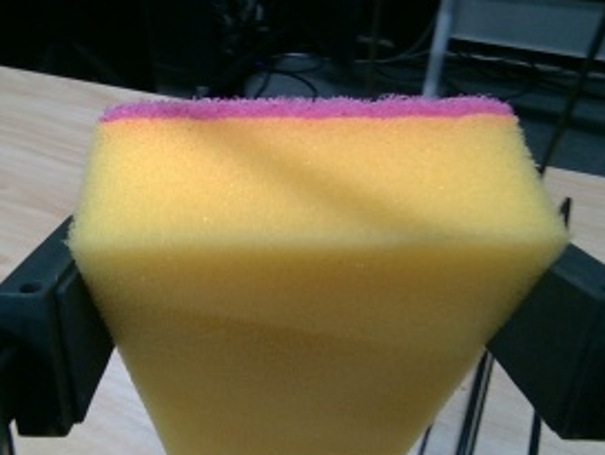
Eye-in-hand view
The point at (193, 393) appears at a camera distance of 9 cm.
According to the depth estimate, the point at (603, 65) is 178 cm from the camera.
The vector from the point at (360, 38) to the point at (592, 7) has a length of 75 cm.
